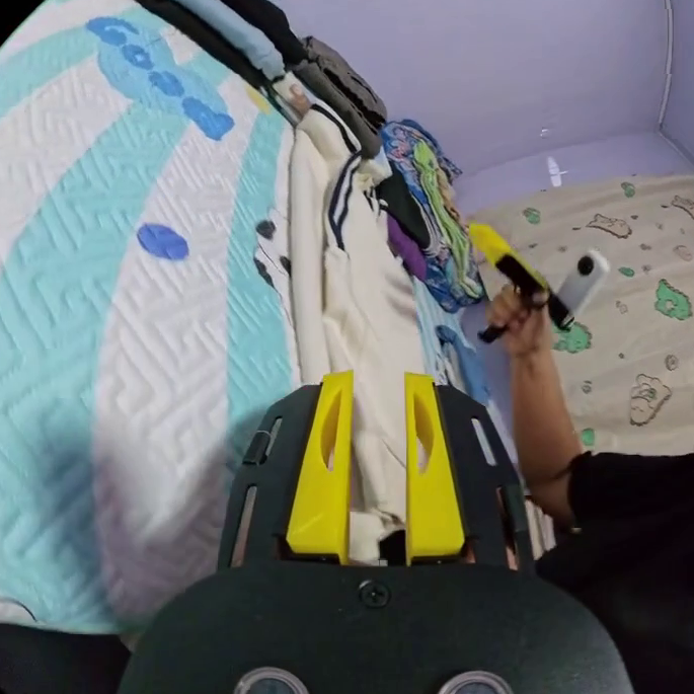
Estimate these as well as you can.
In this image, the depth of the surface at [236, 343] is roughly 20.3 centimeters.
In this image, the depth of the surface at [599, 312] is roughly 106.4 centimeters.
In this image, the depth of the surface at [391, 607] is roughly 4.0 centimeters.
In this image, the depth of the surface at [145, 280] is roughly 15.2 centimeters.
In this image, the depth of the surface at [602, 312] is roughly 105.6 centimeters.
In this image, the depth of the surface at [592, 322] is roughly 107.7 centimeters.
